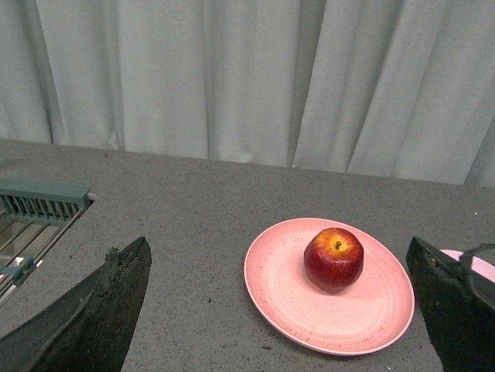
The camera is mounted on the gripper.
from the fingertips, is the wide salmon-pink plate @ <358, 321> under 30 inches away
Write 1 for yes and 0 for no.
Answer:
1
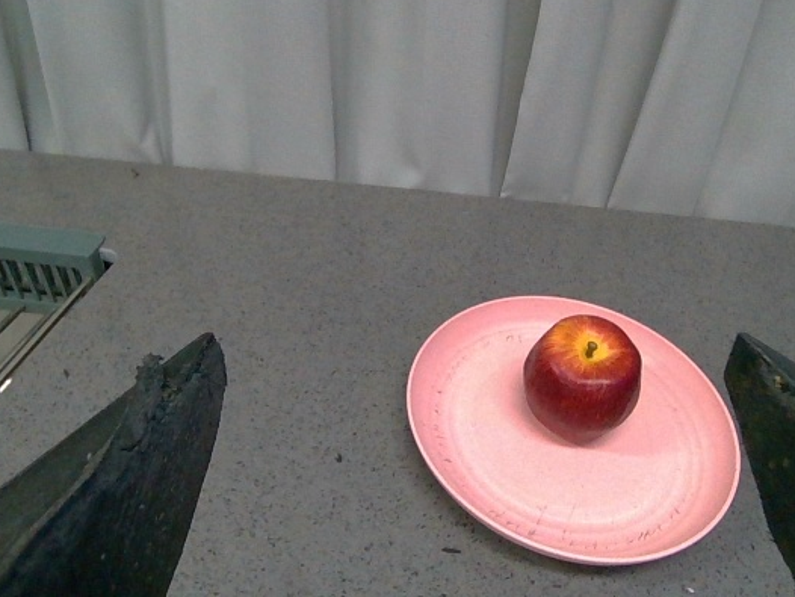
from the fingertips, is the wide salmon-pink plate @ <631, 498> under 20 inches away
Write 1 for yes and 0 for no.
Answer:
1
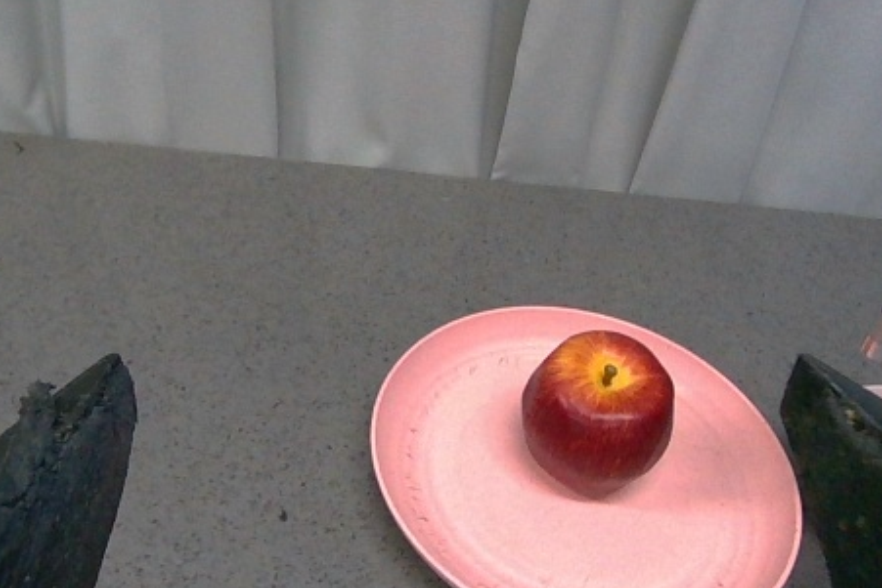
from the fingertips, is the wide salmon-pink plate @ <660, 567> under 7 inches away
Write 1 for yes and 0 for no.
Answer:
0
